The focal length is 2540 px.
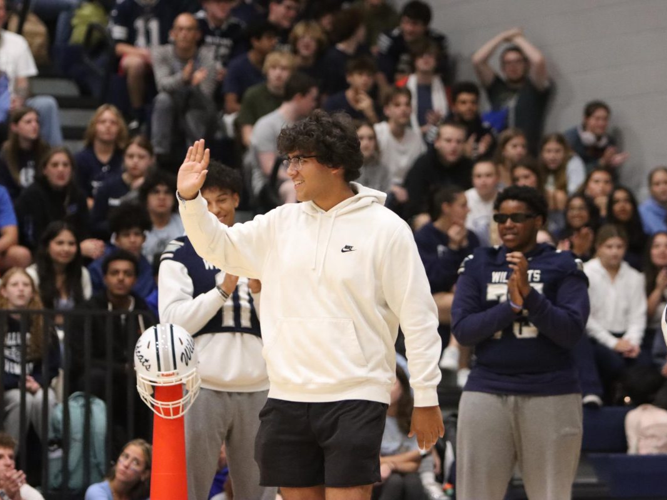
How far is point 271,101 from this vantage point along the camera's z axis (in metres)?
21.8

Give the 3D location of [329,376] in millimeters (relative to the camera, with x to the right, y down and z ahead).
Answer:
(-14, 417, 8359)

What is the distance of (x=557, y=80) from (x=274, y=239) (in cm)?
1528

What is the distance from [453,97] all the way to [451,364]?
6.16 meters

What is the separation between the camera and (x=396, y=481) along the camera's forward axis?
49.7ft

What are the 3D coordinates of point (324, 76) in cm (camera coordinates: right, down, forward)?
(-8, -163, 2384)

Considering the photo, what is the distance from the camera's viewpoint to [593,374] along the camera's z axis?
1654cm

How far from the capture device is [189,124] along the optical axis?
20.9 metres

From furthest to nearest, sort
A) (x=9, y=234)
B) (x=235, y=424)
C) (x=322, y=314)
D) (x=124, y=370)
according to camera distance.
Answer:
(x=9, y=234), (x=124, y=370), (x=235, y=424), (x=322, y=314)

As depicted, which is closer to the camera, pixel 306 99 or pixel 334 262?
pixel 334 262

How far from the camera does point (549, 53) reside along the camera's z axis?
24038 mm

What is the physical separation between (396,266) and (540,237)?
27.5 feet

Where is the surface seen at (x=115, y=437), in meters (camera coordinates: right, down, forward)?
(-1.20, 1.03, 13.96)

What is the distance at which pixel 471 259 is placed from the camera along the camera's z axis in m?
11.9

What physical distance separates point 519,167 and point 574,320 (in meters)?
8.12

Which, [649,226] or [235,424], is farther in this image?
[649,226]

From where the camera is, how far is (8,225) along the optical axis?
17.4 m

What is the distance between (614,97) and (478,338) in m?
11.7

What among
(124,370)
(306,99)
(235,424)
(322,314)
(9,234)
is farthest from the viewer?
(306,99)

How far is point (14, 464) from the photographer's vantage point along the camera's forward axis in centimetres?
1322

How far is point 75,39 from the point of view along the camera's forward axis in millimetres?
23258

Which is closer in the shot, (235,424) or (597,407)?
(235,424)

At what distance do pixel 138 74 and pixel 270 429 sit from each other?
1406 cm
